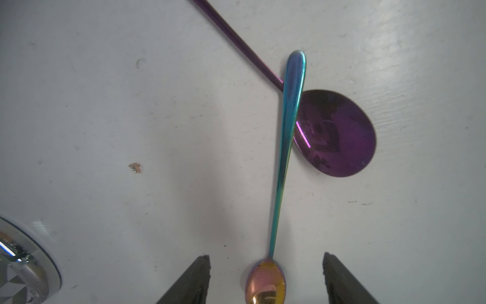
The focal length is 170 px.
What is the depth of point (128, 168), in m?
0.148
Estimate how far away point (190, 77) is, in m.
0.111
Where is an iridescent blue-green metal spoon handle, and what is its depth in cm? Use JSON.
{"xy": [296, 62], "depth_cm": 9.4}
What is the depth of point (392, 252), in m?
0.143
